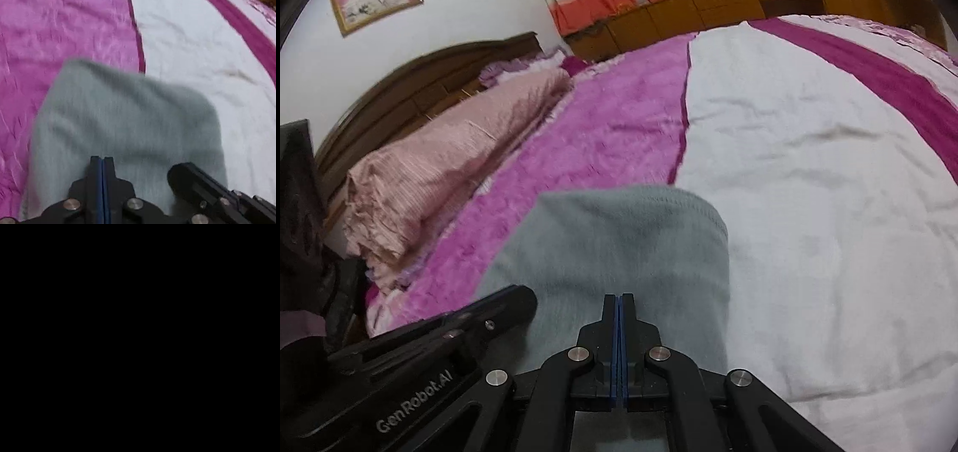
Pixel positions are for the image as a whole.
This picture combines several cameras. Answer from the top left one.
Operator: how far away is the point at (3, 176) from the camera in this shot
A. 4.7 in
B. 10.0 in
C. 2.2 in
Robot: A
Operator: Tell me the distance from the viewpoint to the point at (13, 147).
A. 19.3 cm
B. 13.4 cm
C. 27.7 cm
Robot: B
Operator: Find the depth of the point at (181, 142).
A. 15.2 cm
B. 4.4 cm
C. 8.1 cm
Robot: A
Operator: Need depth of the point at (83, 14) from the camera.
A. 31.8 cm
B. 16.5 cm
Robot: A
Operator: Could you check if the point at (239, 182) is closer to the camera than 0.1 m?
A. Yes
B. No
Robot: B
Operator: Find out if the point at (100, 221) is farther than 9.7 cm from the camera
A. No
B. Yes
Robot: A
